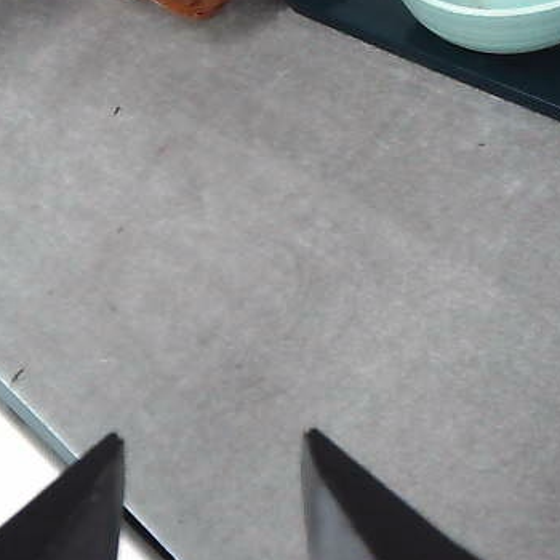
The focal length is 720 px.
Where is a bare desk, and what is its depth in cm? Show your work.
Pixel: (325, 269)
Edges: (60, 450), (426, 72)
Span in the image = sqrt((426 - 60)^2 + (450 - 72)^2) = 526 px
Real span: about 25.4 cm
Distance = focal length * real span / span in the image = 720 * 25.4 / 526 = 34.8 cm
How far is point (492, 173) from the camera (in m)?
0.32
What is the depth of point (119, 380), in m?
0.35
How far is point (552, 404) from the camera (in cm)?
27.8
